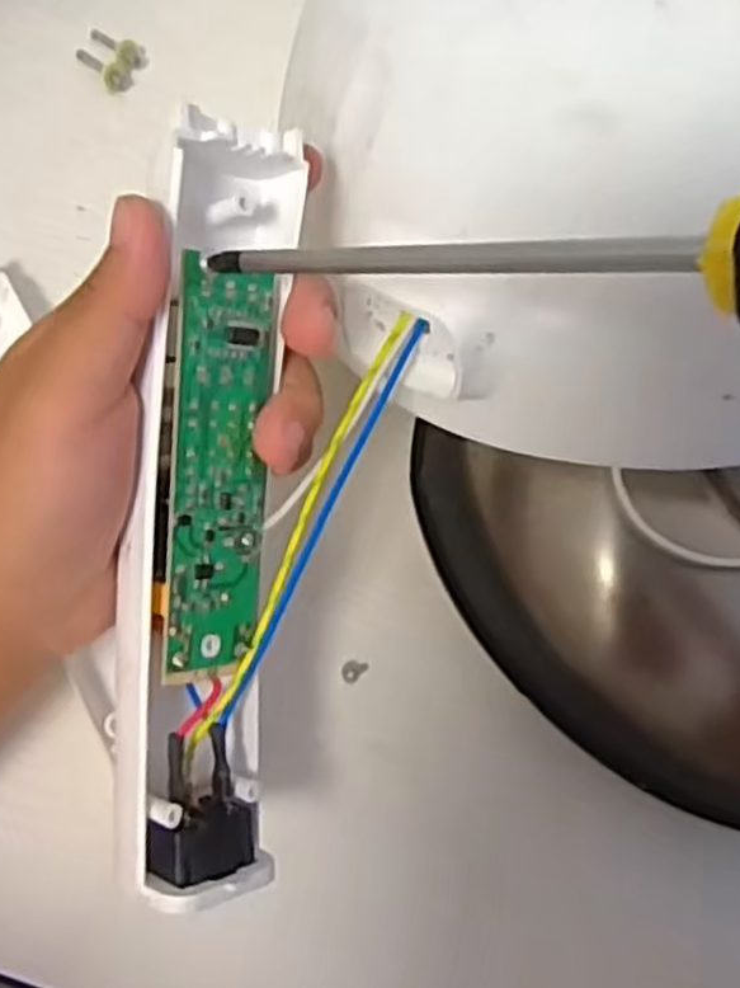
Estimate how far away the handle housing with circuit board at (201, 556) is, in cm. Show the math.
Endpoints: (225, 125), (181, 910)
Real size ≈ 20.1 cm
Size in pixels = √((225 − 181)² + (910 − 125)²) = 786 px
Focal length ≈ 930 px
Depth = focal length × real size ÷ size in pixels = 930 × 20.1 ÷ 786 = 23.8 cm
